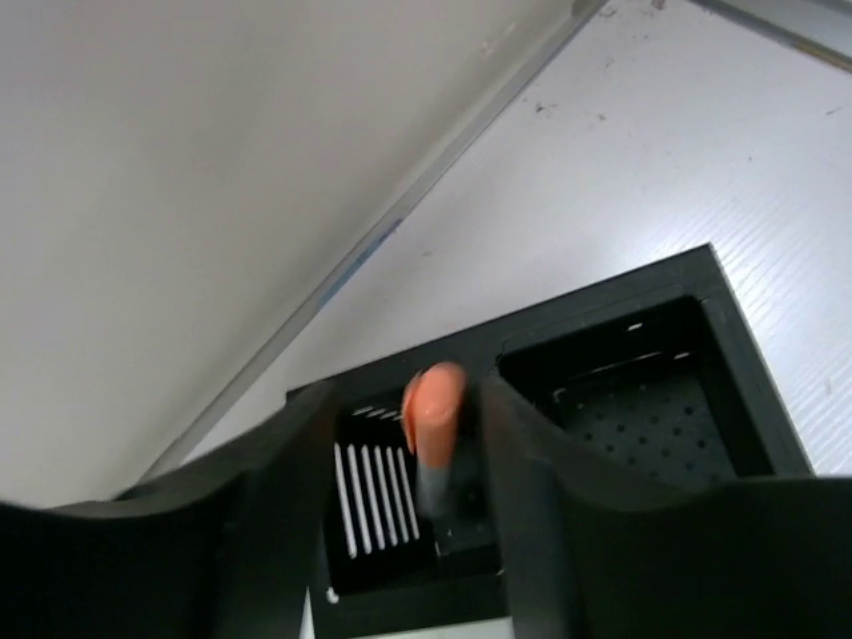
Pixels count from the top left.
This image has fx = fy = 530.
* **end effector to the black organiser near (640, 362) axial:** 78 millimetres.
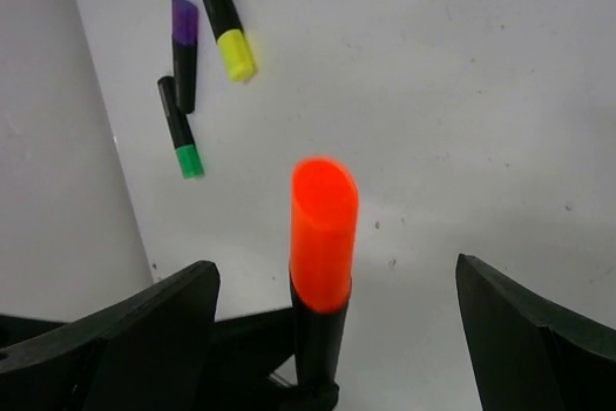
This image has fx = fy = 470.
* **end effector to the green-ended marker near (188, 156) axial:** 261 millimetres.
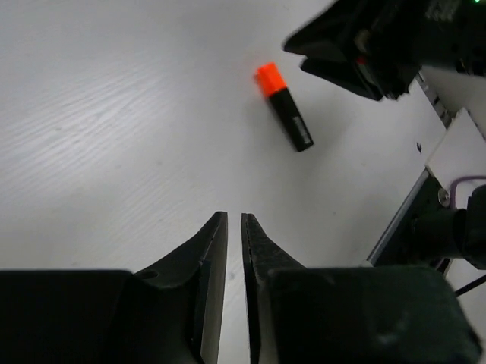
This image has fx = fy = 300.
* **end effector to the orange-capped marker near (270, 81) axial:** 213 millimetres.
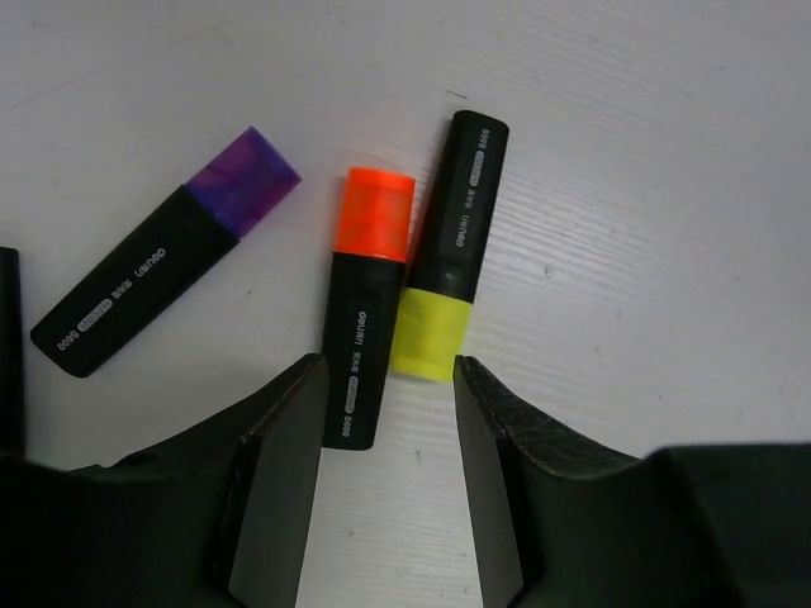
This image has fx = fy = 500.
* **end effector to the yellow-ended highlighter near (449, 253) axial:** 53 millimetres.
